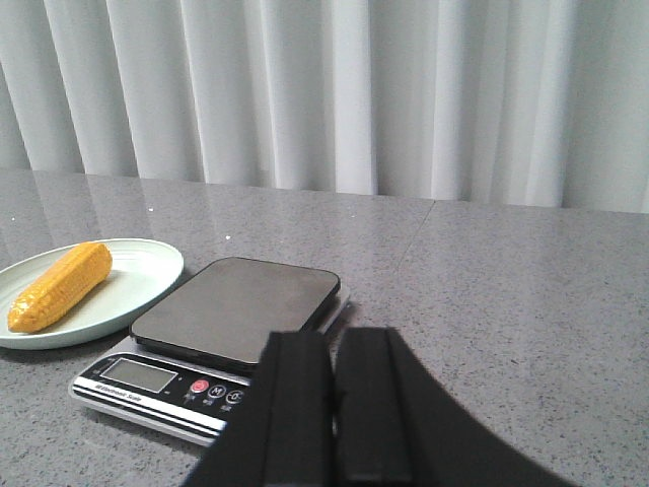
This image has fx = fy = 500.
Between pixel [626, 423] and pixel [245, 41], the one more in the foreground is pixel [626, 423].
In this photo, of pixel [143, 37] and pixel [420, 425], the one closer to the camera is pixel [420, 425].
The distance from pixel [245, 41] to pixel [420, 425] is 794 mm.
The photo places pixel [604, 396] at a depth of 353 mm.
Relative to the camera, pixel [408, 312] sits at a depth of 457 mm.
